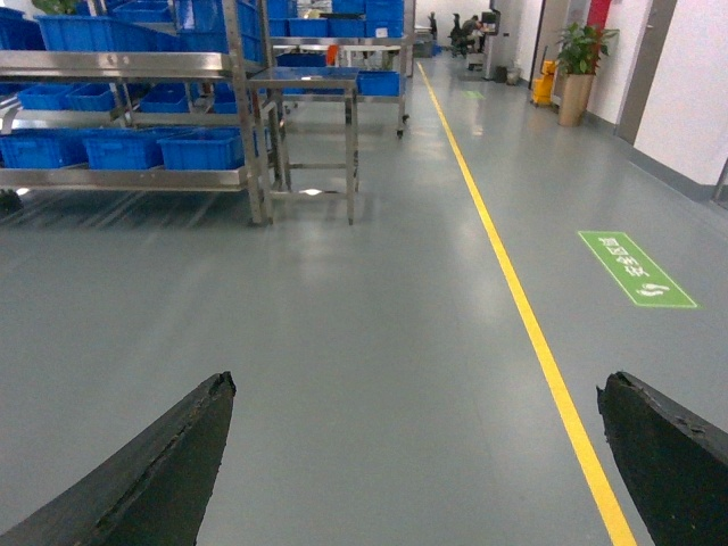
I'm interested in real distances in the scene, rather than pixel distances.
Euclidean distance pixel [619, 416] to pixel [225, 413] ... 8.2 cm
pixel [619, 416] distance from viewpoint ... 9.3 cm
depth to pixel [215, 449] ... 9.1 cm
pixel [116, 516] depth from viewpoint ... 6.2 cm
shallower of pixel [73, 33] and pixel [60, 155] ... pixel [73, 33]
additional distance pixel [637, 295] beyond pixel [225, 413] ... 193.0 cm
